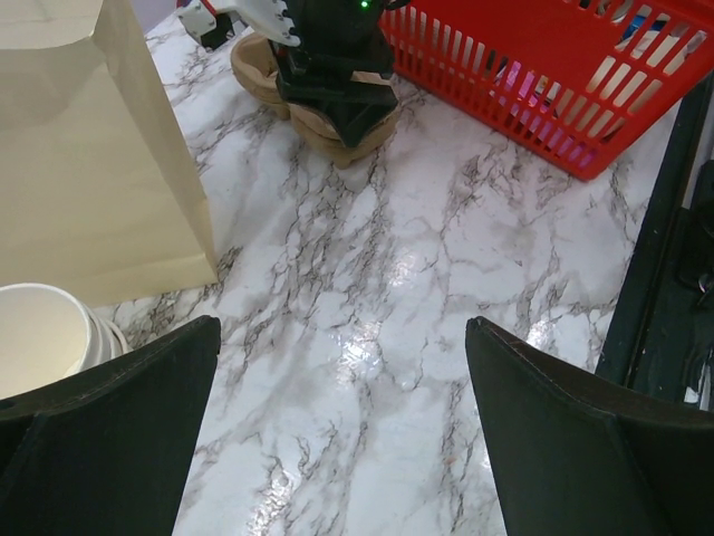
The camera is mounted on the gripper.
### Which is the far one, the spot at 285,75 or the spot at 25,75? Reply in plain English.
It would be the spot at 285,75.

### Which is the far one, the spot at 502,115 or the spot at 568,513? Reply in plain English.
It would be the spot at 502,115.

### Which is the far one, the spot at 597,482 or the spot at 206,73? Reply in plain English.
It would be the spot at 206,73.

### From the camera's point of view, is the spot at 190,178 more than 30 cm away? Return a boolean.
True

